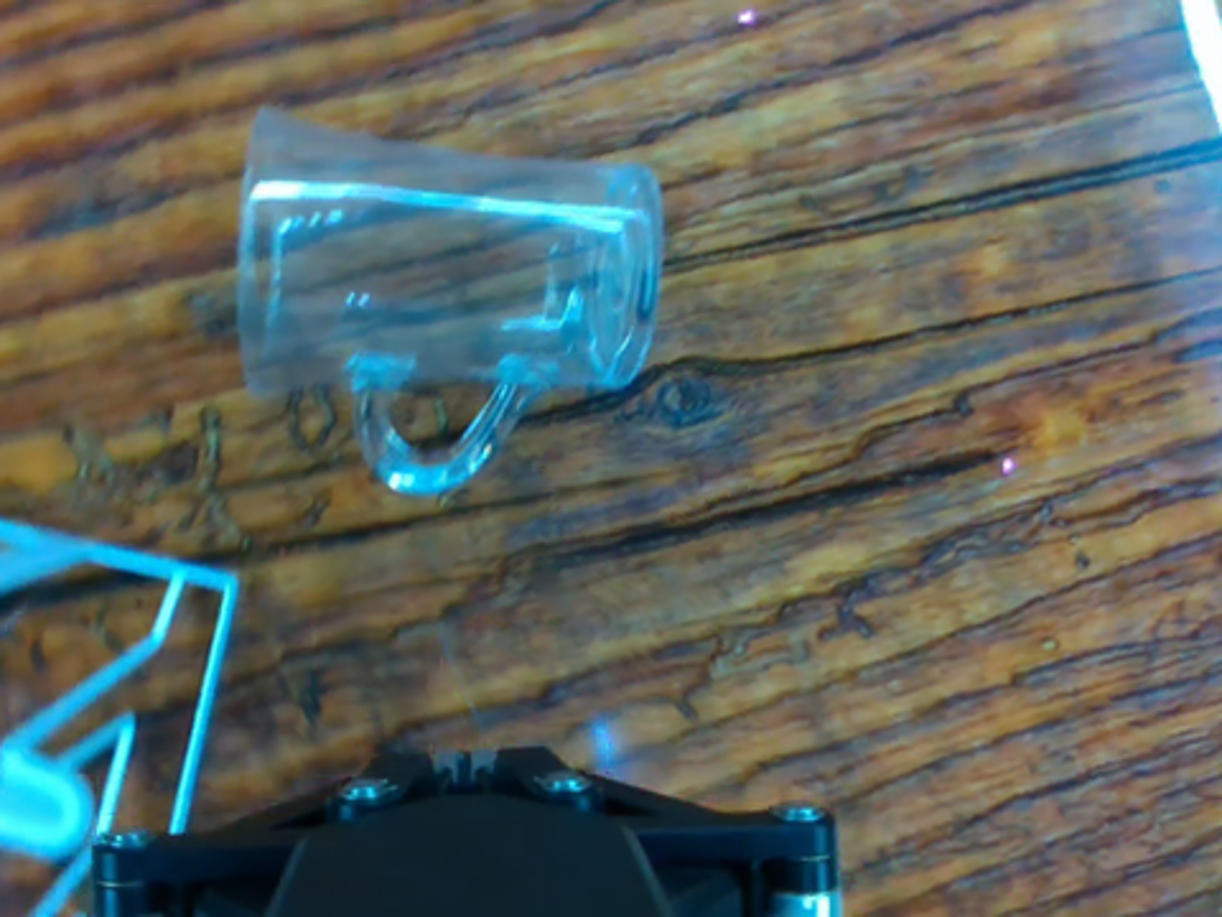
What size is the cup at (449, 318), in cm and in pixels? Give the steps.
Actual span: about 14.9 cm
Endpoints: (237, 286), (648, 349)
Span in pixels = sqrt((648 - 237)^2 + (349 - 286)^2) = 416 px
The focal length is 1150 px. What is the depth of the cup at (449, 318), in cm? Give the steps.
Distance from the camera = focal length * actual span / span in pixels = 1150 * 14.9 / 416 = 41.2 cm
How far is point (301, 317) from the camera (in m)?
0.41
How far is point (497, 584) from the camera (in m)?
0.43
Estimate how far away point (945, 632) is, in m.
0.43
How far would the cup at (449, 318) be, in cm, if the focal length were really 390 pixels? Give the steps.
Distance from the camera = focal length * actual span / span in pixels = 390 * 14.9 / 416 = 14.0 cm
